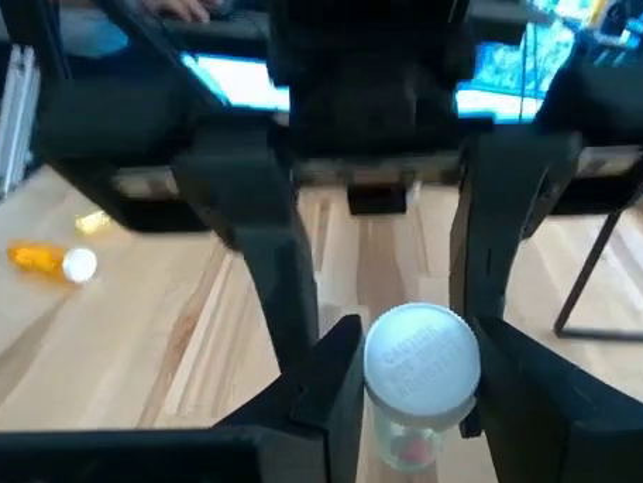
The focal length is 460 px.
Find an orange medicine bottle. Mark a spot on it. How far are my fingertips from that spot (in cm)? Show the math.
Where the fingertips would meet: pixel (421, 333), depth ≈ 10.9 cm
Orange medicine bottle: pixel (65, 263), depth ≈ 35.6 cm
Ahead = object depth − fingertip depth = 35.6 − 10.9 = 24.7 cm
Right of the fingertips ≈ -25.5 cm
Down from the fingertips ≈ -1.2 cm
Distance = √(ahead² + right² + down²) = √(24.7² + (-25.5)² + (-1.2)²) = 35.5 cm
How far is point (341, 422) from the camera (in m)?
0.072
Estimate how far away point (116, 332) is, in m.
0.333
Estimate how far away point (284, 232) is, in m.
0.144
